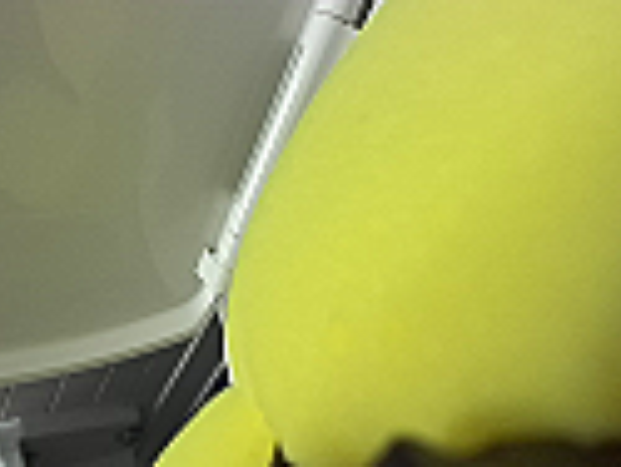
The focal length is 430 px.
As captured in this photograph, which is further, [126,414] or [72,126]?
[126,414]

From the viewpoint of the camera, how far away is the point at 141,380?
33.34 inches

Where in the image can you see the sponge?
(484, 226)

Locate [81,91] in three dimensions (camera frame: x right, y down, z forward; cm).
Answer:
(-11.4, -7.1, 20.7)

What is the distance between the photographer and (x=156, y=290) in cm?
27.6

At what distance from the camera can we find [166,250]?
268 millimetres

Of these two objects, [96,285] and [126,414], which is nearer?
[96,285]

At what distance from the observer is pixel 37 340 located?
244 mm

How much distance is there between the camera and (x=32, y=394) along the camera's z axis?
69.4cm

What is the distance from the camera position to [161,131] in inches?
9.28

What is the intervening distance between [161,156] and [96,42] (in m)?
0.066

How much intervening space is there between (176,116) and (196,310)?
13.1 centimetres

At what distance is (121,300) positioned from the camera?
26.6cm

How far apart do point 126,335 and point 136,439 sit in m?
0.755

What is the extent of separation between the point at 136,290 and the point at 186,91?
12.8 centimetres

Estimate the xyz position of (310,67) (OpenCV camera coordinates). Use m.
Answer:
(0.000, -0.092, 0.241)

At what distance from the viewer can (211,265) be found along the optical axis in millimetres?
280
